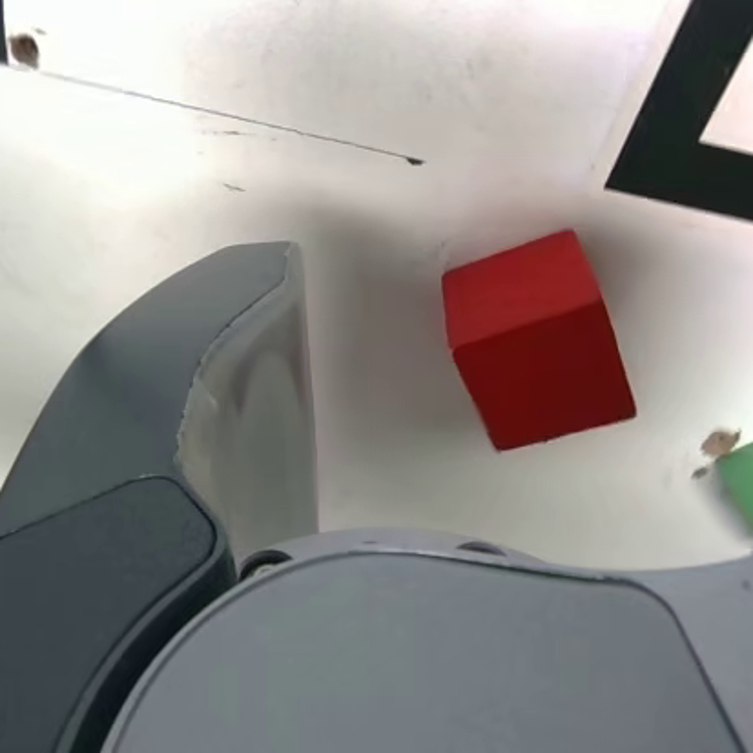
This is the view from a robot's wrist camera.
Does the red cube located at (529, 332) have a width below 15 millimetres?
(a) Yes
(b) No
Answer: b
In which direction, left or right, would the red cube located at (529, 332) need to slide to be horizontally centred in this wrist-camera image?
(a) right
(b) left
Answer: b
